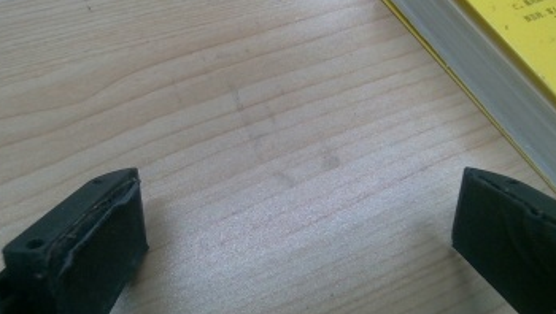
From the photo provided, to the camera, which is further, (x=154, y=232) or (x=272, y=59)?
(x=272, y=59)

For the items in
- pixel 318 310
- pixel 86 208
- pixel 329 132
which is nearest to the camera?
pixel 86 208

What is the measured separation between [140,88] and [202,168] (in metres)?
0.04

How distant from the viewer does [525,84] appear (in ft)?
0.36

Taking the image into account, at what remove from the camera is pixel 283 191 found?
109mm

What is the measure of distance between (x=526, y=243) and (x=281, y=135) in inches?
2.84

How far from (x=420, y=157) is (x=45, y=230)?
108 mm

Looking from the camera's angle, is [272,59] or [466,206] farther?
[272,59]

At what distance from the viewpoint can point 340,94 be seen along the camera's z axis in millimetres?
127

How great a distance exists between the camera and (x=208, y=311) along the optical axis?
93 mm

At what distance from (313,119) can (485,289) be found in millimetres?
73

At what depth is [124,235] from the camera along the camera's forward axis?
0.250 feet

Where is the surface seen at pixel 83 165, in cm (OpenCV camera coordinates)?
(-6.3, 0.3, 10.9)

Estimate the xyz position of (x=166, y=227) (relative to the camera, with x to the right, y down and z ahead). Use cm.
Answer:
(-3.4, 2.1, 10.2)

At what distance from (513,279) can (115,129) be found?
11.8 centimetres

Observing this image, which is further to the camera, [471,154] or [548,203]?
[471,154]

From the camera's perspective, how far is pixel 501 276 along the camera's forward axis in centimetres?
7.7

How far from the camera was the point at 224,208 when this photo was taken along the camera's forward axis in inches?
4.16

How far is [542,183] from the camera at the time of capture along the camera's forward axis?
117 mm

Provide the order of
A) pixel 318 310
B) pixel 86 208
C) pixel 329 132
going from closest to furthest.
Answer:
1. pixel 86 208
2. pixel 318 310
3. pixel 329 132

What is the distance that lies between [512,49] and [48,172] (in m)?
0.15

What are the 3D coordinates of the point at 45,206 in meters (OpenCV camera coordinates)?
(-0.072, 0.015, 0.102)

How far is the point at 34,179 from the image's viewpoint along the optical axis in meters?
0.10
